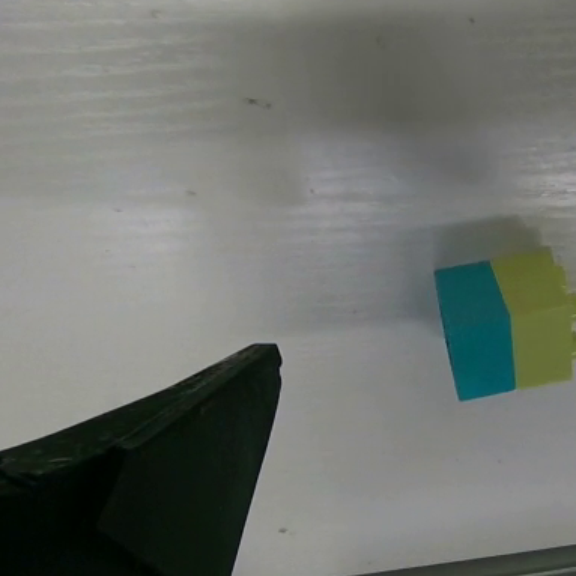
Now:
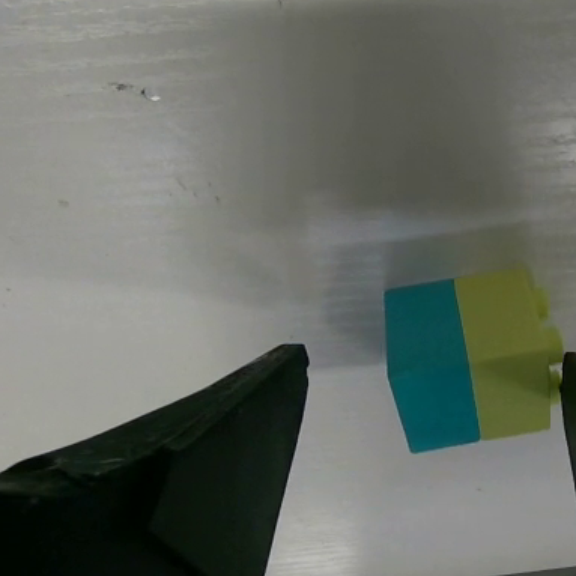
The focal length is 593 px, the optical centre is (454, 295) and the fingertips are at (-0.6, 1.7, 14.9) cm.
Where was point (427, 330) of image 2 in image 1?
[473, 297]
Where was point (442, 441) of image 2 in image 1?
[486, 390]
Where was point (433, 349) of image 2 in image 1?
[480, 311]
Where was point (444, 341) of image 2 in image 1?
[488, 305]
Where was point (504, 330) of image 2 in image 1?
[535, 297]
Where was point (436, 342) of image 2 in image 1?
[482, 305]
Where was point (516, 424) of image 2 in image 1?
[545, 377]
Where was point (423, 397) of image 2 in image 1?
[472, 350]
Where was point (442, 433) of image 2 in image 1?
[486, 384]
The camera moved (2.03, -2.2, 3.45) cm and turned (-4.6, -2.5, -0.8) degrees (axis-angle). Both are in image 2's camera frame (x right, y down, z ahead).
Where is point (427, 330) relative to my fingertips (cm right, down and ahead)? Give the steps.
In image 1: (473, 297)
Lens distortion: small
With the camera's turn undone = (473, 297) rotated by (4.6, 2.5, 0.8) degrees = (499, 250)
Shift in y = 250 - 330 = -80 px
Pixels from centre = 250 - 295 = -45 px
Depth = (focal length · move down - pixels from centre · move ahead) / shift = (593 · (-2.2) - (-45) · 3.45) / (-80) = (-1304.6 - (-155.25)) / (-80) = -1149.35 / (-80) = 14.4 cm
Right of the camera = (x - centre x) · depth / focal length = (427 - 454) · 14.4 / 593 = -0.7 cm
Down from the camera = (y - centre y) · depth / focal length = (330 - 295) · 14.4 / 593 = 0.8 cm
Offset = (right, down, depth) - fingertips = (-0.7, 0.8, 14.4) - (-0.6, 1.7, 14.9) = (-0.1, -0.9, -0.5) cm
Between the fingers? maybe
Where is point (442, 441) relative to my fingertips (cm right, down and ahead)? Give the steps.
In image 1: (486, 390)
Lens distortion: small
With the camera's turn undone = (486, 390) rotated by (4.6, 2.5, 0.8) degrees = (511, 343)
Shift in y = 343 - 441 = -98 px
Pixels from centre = 343 - 295 = 48 px
Depth = (focal length · move down - pixels from centre · move ahead) / shift = (593 · (-2.2) - 48 · 3.45) / (-98) = (-1304.6 - 165.6) / (-98) = -1470.2 / (-98) = 15.0 cm
Right of the camera = (x - centre x) · depth / focal length = (442 - 454) · 15.0 / 593 = -0.3 cm
Down from the camera = (y - centre y) · depth / focal length = (441 - 295) · 15.0 / 593 = 3.7 cm
Offset = (right, down, depth) - fingertips = (-0.3, 3.7, 15.0) - (-0.6, 1.7, 14.9) = (0.3, 2.0, 0.1) cm
Between the fingers? maybe
